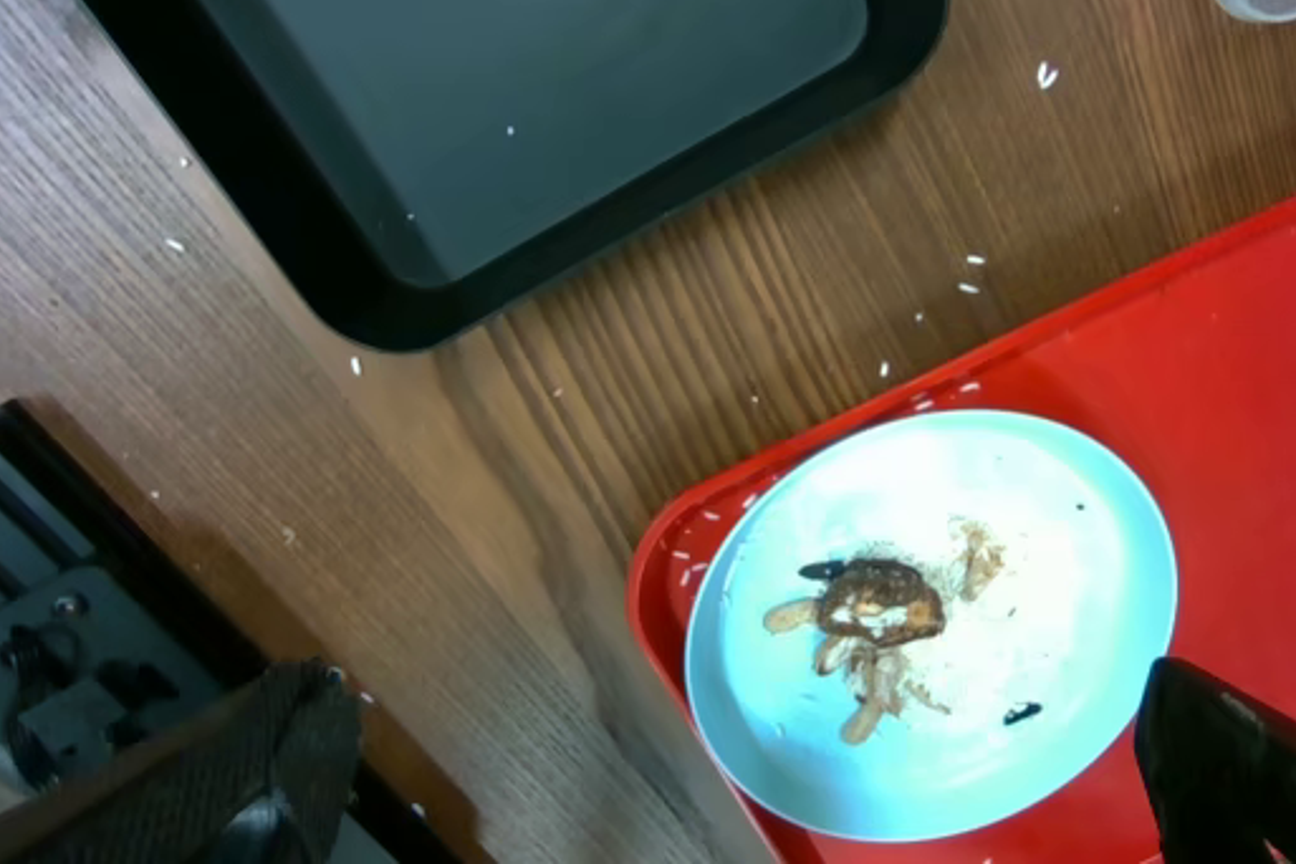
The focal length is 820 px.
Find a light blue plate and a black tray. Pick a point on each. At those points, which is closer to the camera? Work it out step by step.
Light blue plate: pixel (1001, 468), depth ≈ 29.2 cm
Black tray: pixel (382, 286), depth ≈ 24.7 cm
Depths: 24.7 < 29.2
Closer: black tray
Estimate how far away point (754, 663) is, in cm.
31.0
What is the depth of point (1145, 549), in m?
0.300
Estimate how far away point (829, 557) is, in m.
0.295
